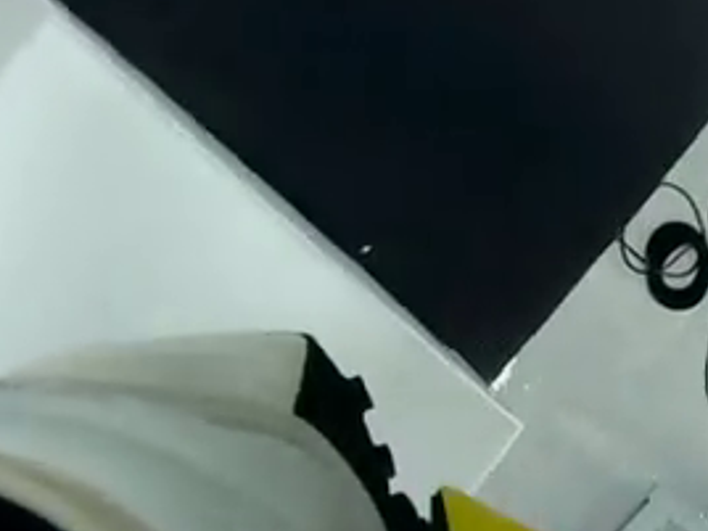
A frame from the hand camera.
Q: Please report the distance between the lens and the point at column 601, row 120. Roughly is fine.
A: 14 in
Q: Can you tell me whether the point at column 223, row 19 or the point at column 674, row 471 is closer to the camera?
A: The point at column 223, row 19
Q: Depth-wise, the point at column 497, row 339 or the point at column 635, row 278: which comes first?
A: The point at column 497, row 339
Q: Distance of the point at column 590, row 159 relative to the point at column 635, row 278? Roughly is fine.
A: 37 in
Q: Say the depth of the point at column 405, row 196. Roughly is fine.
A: 14 in
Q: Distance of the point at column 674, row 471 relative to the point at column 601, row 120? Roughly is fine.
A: 49 in
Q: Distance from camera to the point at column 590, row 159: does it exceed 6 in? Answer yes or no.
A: Yes
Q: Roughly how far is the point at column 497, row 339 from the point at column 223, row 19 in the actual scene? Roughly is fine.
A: 11 in
